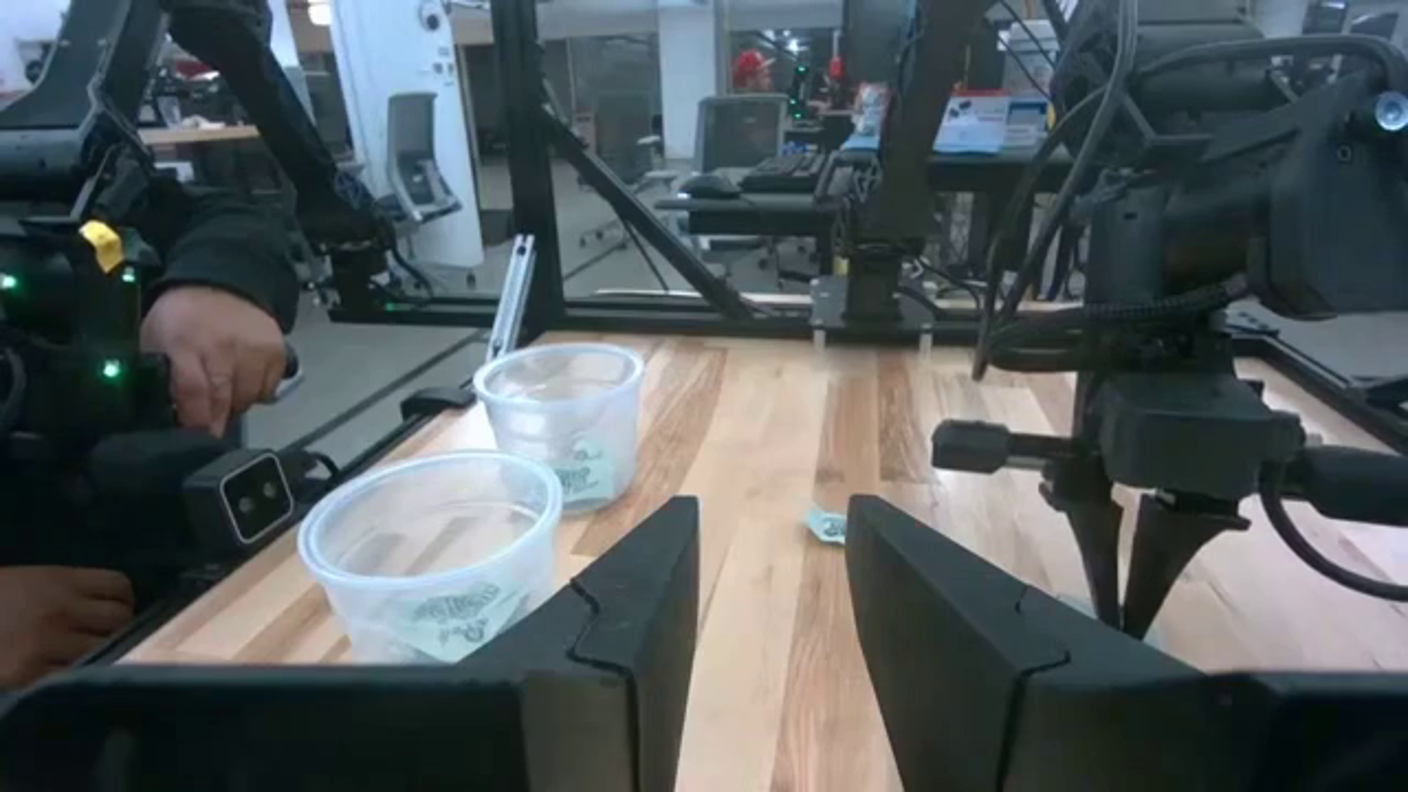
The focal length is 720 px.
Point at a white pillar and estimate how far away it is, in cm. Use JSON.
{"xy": [683, 40], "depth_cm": 378.5}
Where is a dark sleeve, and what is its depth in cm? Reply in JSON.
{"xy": [216, 240], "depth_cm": 50.5}
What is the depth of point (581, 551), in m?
0.418
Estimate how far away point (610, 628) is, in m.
0.065
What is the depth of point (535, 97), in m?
0.708
